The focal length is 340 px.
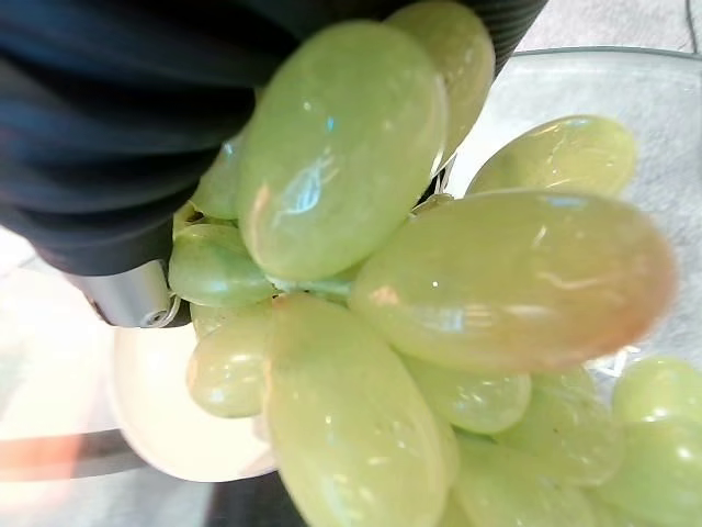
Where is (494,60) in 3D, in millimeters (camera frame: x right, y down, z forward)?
(30, -40, 64)

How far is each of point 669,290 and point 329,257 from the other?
0.169 ft

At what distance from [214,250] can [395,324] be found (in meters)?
0.043

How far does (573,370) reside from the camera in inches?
2.81

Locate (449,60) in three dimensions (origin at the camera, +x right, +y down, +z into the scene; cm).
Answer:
(1.8, -3.4, 5.5)

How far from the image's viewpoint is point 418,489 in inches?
2.16

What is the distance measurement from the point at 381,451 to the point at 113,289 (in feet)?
0.211

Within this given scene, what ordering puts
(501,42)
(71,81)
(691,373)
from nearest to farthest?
(71,81), (501,42), (691,373)

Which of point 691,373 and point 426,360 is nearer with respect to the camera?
point 426,360

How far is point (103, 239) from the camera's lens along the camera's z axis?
6.1cm

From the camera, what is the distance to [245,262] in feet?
0.255

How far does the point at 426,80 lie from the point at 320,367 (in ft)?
0.156

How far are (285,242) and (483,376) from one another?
0.142 ft

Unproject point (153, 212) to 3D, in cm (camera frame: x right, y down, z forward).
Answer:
(-3.2, -1.2, 6.1)

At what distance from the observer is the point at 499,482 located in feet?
0.216

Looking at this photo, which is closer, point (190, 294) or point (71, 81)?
point (71, 81)

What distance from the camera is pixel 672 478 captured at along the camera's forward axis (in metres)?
0.067

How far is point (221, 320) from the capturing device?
0.277ft

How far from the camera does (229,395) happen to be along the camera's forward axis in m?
0.078

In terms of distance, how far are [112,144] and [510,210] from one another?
5.9cm

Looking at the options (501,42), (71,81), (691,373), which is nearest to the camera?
(71,81)

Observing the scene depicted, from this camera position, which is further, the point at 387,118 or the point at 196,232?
the point at 196,232

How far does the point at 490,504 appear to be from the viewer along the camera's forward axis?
0.064 m
